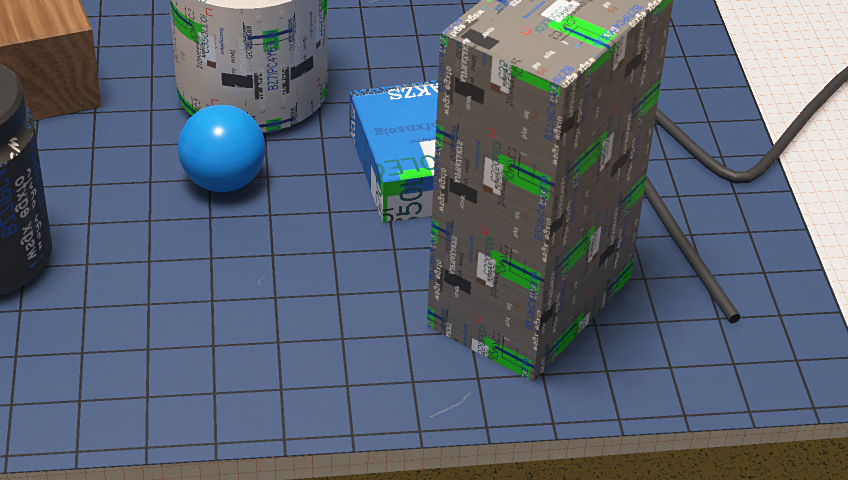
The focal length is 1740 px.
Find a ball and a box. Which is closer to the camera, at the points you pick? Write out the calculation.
Ball: pixel (221, 148), depth ≈ 83.2 cm
Box: pixel (540, 169), depth ≈ 69.5 cm
Compare the depths: 69.5 < 83.2
Closer: box
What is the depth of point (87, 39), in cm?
87.7
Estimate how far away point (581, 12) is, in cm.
69.9
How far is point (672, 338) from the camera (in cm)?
79.6
